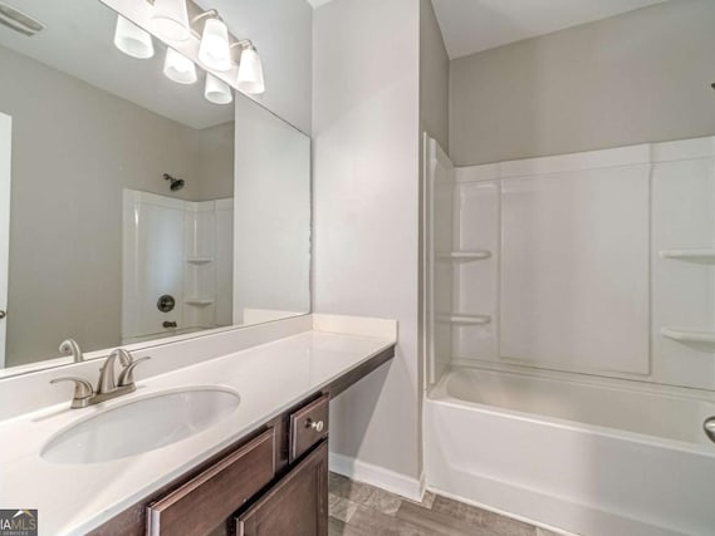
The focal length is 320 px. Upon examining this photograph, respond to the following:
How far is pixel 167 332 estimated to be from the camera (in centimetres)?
116

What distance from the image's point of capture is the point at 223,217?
1.38 metres

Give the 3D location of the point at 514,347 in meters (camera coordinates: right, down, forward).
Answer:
(1.03, 0.52, 2.07)

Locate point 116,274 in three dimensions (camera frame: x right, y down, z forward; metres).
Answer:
(-0.79, 0.02, 1.04)

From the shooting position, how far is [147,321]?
1.12 metres

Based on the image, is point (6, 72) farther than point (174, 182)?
No

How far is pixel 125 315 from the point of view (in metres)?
1.06

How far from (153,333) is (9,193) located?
0.55m

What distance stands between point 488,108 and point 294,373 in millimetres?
2159

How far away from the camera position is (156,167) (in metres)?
1.14

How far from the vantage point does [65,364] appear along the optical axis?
86 cm

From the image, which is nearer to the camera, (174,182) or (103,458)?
(103,458)

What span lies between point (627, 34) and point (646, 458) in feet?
7.42

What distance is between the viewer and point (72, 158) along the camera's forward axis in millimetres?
931

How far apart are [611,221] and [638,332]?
2.12 ft

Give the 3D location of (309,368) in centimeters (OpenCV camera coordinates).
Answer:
(-17, 35, 111)

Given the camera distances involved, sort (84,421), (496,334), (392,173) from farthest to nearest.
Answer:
1. (496,334)
2. (392,173)
3. (84,421)

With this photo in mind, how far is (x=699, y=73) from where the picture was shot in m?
1.71

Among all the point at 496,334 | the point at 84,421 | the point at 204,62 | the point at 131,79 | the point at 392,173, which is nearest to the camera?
the point at 84,421

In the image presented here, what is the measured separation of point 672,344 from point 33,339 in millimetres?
2729

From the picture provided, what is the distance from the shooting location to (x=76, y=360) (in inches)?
34.3

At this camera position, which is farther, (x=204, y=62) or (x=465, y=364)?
(x=465, y=364)

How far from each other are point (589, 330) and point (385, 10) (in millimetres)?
2119
